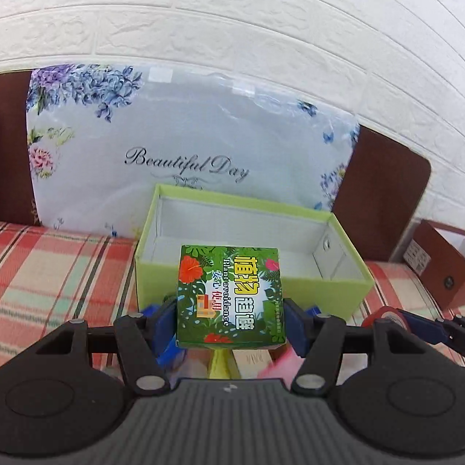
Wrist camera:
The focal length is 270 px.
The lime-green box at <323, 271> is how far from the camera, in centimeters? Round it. 42 centimeters
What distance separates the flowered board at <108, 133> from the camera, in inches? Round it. 12 inches
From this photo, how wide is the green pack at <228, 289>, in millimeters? 55 millimeters
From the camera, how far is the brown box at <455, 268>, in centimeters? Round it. 39 centimeters
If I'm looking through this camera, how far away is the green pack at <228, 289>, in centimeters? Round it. 14 centimeters
